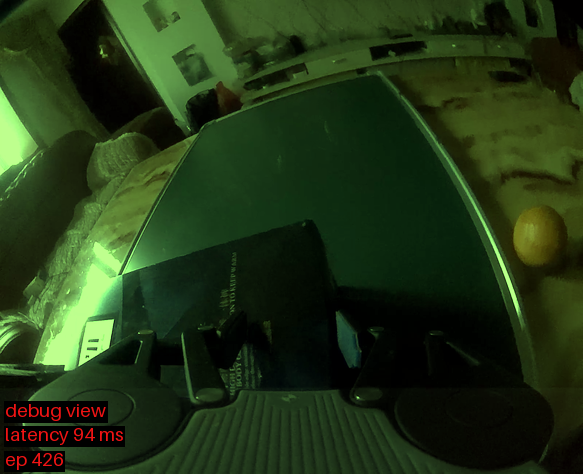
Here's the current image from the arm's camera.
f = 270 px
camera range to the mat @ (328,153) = 0.418 m.
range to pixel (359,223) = 0.306 m.
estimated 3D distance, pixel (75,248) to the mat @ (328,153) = 1.102 m.
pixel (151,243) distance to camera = 0.453 m.
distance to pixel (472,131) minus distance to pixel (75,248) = -0.552 m.
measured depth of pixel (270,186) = 0.415 m.
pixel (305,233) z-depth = 0.177 m.
